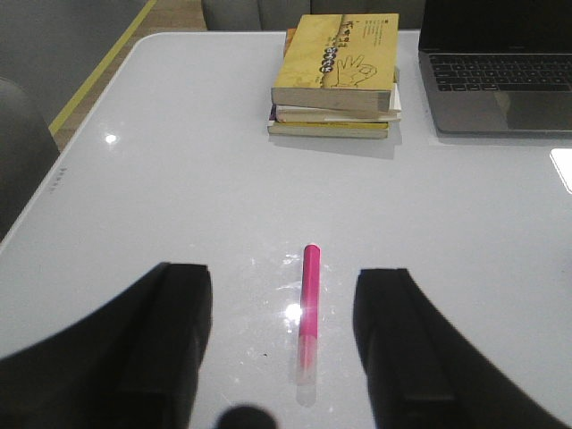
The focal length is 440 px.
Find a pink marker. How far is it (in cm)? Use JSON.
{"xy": [310, 276], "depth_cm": 40.0}
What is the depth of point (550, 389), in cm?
33.5
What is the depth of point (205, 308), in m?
0.106
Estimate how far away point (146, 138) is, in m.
0.580
